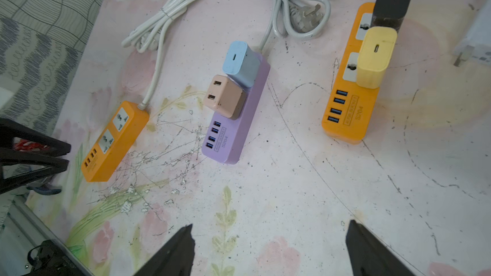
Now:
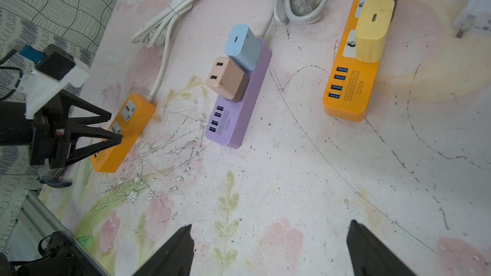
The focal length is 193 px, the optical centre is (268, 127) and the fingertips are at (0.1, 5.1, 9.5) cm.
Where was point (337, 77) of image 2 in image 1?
[336, 100]
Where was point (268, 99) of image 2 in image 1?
[266, 114]
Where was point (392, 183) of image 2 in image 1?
[387, 207]
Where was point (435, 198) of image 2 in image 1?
[427, 224]
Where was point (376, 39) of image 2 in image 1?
[378, 71]
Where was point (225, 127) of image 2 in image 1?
[223, 144]
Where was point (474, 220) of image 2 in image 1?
[463, 247]
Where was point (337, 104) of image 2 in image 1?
[336, 129]
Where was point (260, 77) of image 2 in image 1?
[258, 93]
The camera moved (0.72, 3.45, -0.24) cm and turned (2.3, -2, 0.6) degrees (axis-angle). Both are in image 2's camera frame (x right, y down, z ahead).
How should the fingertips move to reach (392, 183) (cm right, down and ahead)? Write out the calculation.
Same point in image 1: (387, 207)
Lens distortion: small
Corrected for the turn = (387, 207) rotated by (-2.3, 2, -0.6) degrees = (400, 217)
Shift in y = 217 − 183 = 34 px
Pixels from centre = 217 − 127 = 90 px
Depth = (focal length × move down − pixels from centre × move ahead) ÷ shift = (193 × 3.45 − 90 × (-0.24)) ÷ 34 = (665.85 − (-21.6)) ÷ 34 = 687.45 ÷ 34 = 20.2 cm
Right of the camera ≈ 13.0 cm
Down from the camera ≈ 5.5 cm
From the fingertips = (right, down, depth) − fingertips = (13.0, 5.5, 20.2) − (0.1, 5.1, 9.5) = (12.9, 0.4, 10.7) cm
Between the fingers? no
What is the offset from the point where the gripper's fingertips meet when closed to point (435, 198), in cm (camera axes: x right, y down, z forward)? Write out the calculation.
Same point in image 1: (427, 224)
Lens distortion: small
Corrected for the turn = (427, 224) rotated by (-2.3, 2, -0.6) degrees = (443, 235)
Shift in y = 235 − 198 = 37 px
Pixels from centre = 235 − 127 = 108 px
Depth = (focal length × move down − pixels from centre × move ahead) ÷ shift = (193 × 3.45 − 108 × (-0.24)) ÷ 37 = (665.85 − (-25.92)) ÷ 37 = 691.77 ÷ 37 = 18.7 cm
Right of the camera ≈ 16.2 cm
Down from the camera ≈ 6.5 cm
From the fingertips = (right, down, depth) − fingertips = (16.2, 6.5, 18.7) − (0.1, 5.1, 9.5) = (16.1, 1.4, 9.2) cm
Between the fingers? no
